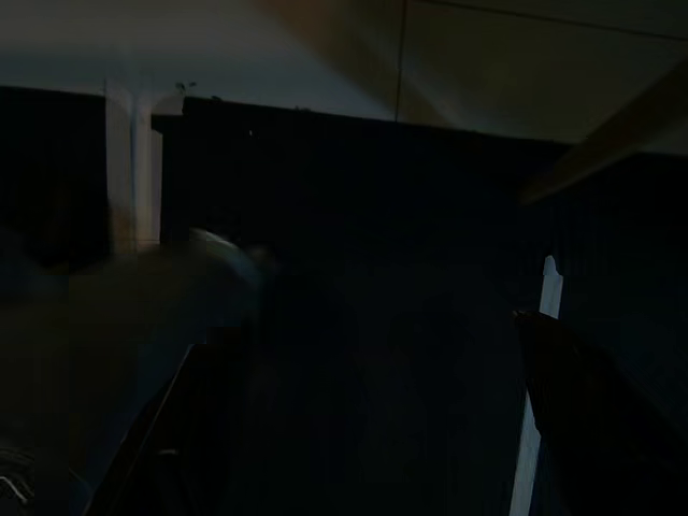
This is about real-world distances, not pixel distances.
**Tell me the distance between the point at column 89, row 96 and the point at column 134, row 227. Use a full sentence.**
The point at column 89, row 96 and the point at column 134, row 227 sit about 12.7 cm from each other.

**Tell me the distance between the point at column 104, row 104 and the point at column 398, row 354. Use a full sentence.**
The point at column 104, row 104 and the point at column 398, row 354 sit about 37.3 cm from each other.

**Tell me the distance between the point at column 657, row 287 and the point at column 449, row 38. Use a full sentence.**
The point at column 657, row 287 and the point at column 449, row 38 sit about 33.2 cm from each other.

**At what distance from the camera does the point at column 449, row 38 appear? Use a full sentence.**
Seen from the camera, the point at column 449, row 38 lies at a depth of 43.7 cm.

